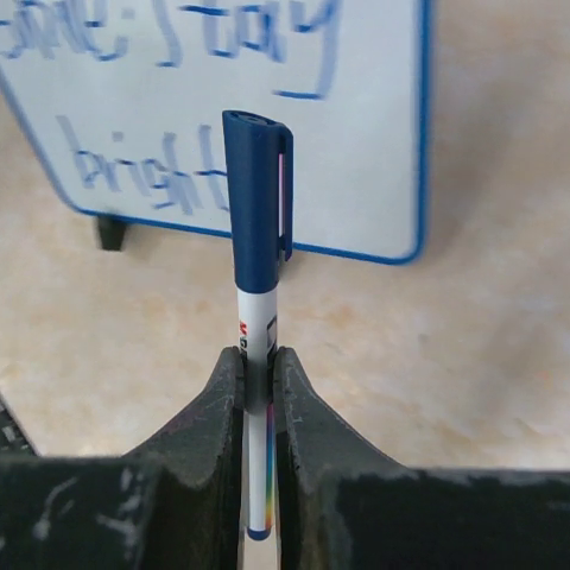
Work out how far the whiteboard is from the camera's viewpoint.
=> 31.2 cm.
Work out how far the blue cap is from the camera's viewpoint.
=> 10.8 cm.
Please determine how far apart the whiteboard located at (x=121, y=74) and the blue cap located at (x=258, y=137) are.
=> 24.4 cm.
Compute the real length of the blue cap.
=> 4.1 cm.
